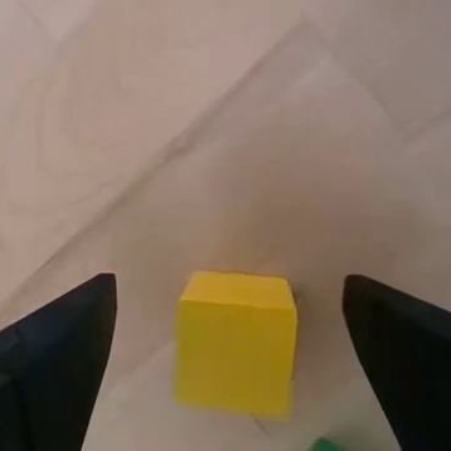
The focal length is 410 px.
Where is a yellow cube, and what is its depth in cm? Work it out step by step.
Pixel: (237, 318)
Edges: (177, 340), (294, 348)
Apparent size = sqrt((294 - 177)**2 + (348 - 340)**2) = 117 px
Real size ~ 2.8 cm
Distance from the camera = focal length * real size / apparent size = 410 * 2.8 / 117 = 9.8 cm
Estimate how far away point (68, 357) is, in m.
0.08
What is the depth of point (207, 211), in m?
0.13
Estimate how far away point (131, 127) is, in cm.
12.7
